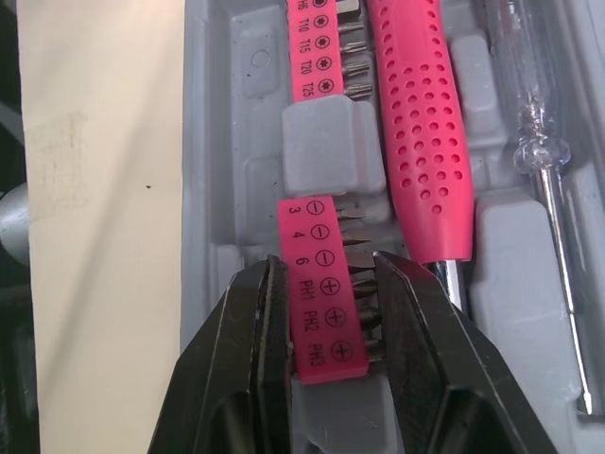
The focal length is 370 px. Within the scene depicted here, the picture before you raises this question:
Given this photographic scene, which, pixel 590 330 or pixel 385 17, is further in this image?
pixel 385 17

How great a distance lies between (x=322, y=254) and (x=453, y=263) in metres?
0.03

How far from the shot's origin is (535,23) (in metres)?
0.10

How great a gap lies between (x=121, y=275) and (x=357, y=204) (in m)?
0.09

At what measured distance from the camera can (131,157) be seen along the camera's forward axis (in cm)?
14.3

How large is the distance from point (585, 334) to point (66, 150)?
0.18 m

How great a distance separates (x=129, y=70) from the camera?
0.15m

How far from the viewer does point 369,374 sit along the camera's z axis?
0.09 m

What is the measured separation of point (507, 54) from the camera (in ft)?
0.35

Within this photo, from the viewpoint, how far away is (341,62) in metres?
0.12

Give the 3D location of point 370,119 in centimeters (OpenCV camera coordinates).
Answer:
(1.9, -3.1, 10.7)

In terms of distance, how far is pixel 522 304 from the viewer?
0.09m

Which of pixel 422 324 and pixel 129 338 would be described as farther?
pixel 129 338

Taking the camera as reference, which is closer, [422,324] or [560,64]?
[422,324]

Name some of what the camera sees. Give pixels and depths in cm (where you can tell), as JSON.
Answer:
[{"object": "pink screwdriver handle", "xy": [415, 133], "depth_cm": 10.3}, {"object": "pink bit strip", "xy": [321, 325], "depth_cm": 8.9}, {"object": "clear tester screwdriver", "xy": [538, 133]}]

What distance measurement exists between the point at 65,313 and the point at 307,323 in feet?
0.33

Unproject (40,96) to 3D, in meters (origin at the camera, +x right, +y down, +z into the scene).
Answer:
(-0.116, -0.058, 0.165)

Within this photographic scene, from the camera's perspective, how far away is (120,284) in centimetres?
13.1
